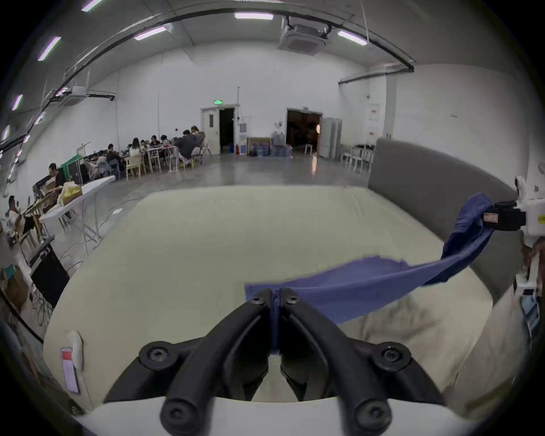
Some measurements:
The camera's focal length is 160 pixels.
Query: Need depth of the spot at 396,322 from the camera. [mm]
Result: It's about 308 millimetres away.
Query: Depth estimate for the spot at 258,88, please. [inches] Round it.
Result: Close to 201 inches.
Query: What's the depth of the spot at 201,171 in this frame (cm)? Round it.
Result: 381 centimetres.
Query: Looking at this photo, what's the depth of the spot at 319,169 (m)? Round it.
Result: Depth: 4.48 metres.
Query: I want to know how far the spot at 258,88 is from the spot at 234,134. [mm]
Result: It comes to 2182 millimetres.
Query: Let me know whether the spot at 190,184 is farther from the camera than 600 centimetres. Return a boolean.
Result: False
